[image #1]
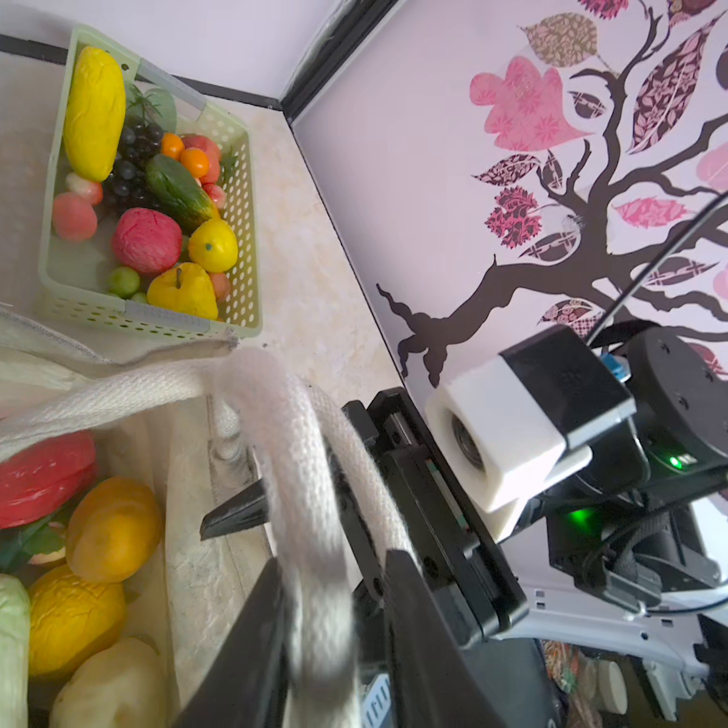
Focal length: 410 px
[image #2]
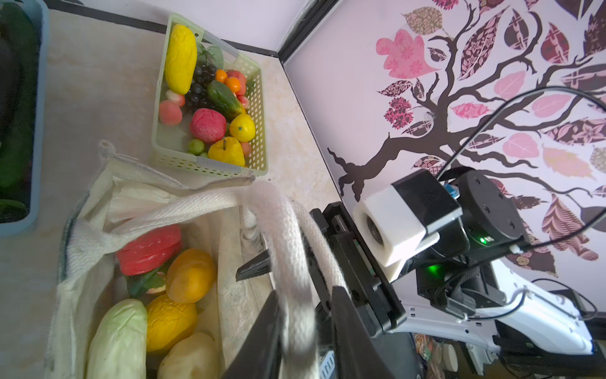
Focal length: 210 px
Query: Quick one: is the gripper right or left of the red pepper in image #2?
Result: Right
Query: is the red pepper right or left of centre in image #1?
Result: Left
